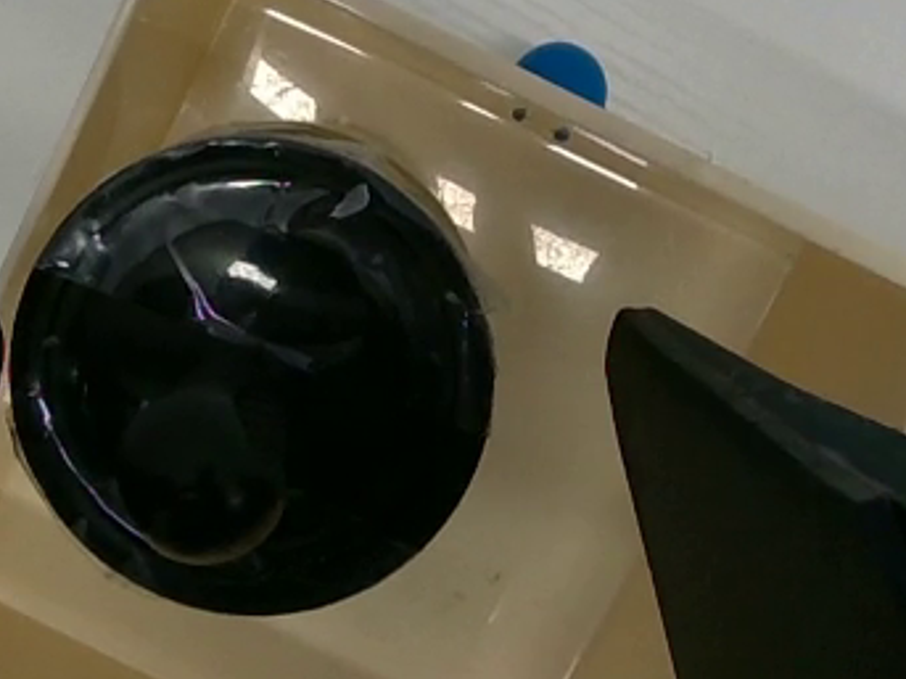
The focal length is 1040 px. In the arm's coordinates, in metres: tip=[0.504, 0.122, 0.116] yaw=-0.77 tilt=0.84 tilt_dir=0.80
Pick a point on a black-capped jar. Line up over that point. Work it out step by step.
Black-capped jar: at (252, 371)
Going straight down, the gripper lands at: (301, 327)
Error right in the picture ≈ -0.004 m
Error up in the picture ≈ 0.000 m
Picture right, in the arm's axes = (cos(yaw), sin(yaw)) = (cos(-0.77), sin(-0.77)) = (0.718, -0.696)
Picture up, in the arm's axes = (-sin(yaw), cos(yaw)) = (0.696, 0.718)
Move = error right * picture right + error up * picture up = -0.004 * (0.718, -0.696) + 0.000 * (0.696, 0.718) = (-0.003, 0.003) m
Target = tip + move = (0.504, 0.122) + (-0.003, 0.003) = (0.501, 0.125) m
Length of the move = sqrt((-0.003)^2 + 0.003^2) = 0.004 m
Already lined up (within 0.02 m)? 0.004 < 0.02, so yes
